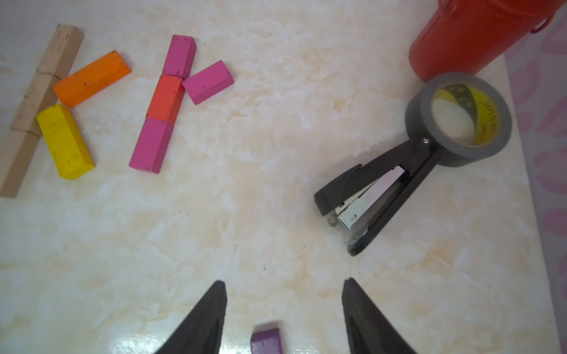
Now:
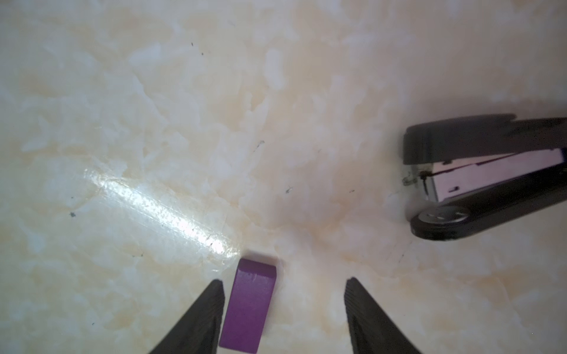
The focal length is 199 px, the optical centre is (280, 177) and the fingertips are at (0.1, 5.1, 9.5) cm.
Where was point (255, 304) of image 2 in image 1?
out of view
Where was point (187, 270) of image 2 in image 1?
out of view
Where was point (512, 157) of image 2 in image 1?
[375, 183]
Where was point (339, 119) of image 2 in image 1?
[276, 209]
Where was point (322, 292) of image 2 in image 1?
[320, 331]
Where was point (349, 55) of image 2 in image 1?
[266, 174]
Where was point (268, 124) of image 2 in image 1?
[237, 233]
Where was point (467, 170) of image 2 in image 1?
[355, 203]
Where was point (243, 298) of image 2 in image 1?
out of view
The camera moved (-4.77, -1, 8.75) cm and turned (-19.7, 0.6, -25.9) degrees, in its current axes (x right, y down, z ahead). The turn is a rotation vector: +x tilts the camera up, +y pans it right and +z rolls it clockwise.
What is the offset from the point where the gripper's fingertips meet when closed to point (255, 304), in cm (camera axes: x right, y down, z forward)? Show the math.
Same point in image 1: out of view, so can't triangulate
Depth ≈ 14.3 cm
Right of the camera ≈ -1.8 cm
Down from the camera ≈ 8.6 cm
From the fingertips = (right, down, depth) - fingertips = (-1.8, 8.6, 14.3) - (0.1, 5.1, 9.5) = (-1.9, 3.5, 4.8) cm
Would closing now pinch that exact spot? no
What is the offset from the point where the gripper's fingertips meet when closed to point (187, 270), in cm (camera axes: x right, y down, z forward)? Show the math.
Same point in image 1: out of view, so can't triangulate
Depth ≈ 15.2 cm
Right of the camera ≈ -7.2 cm
Down from the camera ≈ 6.7 cm
From the fingertips = (right, down, depth) - fingertips = (-7.2, 6.7, 15.2) - (0.1, 5.1, 9.5) = (-7.3, 1.6, 5.7) cm
Would closing now pinch that exact spot? no
